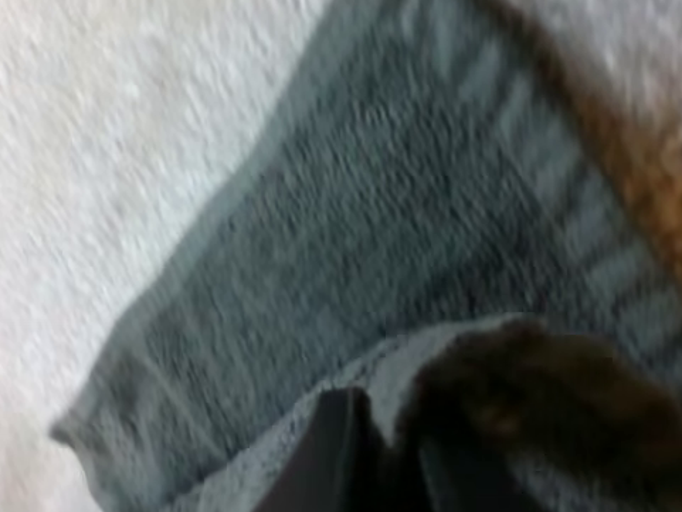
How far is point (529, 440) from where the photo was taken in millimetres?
111

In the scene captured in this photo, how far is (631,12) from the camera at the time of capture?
0.114 metres

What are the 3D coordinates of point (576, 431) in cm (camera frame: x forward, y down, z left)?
(11.1, 2.3, -3.0)

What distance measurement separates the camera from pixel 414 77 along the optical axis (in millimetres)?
125

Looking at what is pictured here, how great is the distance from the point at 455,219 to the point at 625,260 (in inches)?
1.09

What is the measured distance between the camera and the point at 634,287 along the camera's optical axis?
107 millimetres

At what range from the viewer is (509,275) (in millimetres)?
124

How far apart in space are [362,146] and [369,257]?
0.063ft

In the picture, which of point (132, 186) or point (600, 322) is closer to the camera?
point (600, 322)

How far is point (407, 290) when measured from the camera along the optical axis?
14.1 centimetres

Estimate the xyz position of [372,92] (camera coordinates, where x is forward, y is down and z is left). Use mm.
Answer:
(132, -25, -5)

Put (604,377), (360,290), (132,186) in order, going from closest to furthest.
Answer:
(604,377) → (360,290) → (132,186)

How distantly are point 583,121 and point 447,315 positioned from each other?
36 mm

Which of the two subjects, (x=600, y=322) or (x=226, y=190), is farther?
(x=226, y=190)

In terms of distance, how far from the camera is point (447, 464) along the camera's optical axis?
73 mm

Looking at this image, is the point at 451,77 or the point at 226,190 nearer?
the point at 451,77

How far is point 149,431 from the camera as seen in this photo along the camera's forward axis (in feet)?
0.769

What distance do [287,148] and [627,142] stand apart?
0.058 m

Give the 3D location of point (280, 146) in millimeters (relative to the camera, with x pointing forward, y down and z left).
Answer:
(155, -20, 11)

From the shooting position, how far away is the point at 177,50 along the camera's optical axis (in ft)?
0.658

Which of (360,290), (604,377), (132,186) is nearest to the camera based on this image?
(604,377)

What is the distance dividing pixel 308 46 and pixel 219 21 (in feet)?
0.121

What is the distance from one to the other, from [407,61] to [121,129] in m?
0.128
